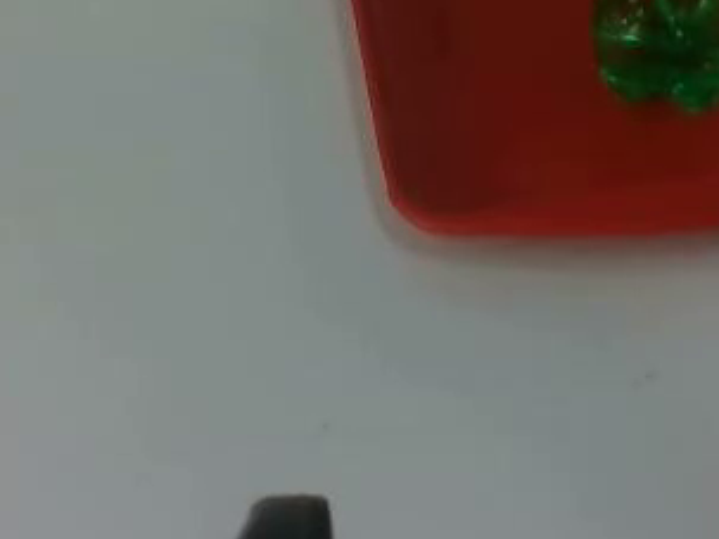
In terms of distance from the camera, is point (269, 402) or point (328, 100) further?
point (328, 100)

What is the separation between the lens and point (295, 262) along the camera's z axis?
0.500 metres

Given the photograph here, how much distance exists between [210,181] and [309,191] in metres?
0.037

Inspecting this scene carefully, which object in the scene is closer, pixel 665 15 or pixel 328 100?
pixel 665 15

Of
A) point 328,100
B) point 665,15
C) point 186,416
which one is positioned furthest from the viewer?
point 328,100

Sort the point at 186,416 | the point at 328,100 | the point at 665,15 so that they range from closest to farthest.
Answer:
the point at 186,416 → the point at 665,15 → the point at 328,100

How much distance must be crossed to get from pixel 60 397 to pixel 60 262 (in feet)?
0.182

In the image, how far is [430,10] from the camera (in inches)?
22.33

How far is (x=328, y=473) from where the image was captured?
1.479 feet

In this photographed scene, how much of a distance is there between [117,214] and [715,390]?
0.706ft

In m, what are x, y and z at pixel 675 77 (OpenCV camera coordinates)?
(0.112, -0.068, 0.512)

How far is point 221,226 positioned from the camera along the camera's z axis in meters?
0.513

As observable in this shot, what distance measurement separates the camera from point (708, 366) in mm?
462

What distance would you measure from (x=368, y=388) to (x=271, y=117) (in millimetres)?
126

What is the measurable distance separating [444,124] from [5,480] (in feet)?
0.648

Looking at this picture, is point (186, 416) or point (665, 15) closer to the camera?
point (186, 416)

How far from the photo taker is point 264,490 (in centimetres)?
44.9

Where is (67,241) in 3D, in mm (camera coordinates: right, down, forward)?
(-103, -10, 514)

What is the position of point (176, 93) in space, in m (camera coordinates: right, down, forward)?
(-0.070, -0.067, 0.555)

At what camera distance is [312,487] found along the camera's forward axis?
448 mm

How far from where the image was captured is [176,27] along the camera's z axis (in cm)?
57.7

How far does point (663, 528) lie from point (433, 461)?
0.071m

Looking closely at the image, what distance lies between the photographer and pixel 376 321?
1.583ft
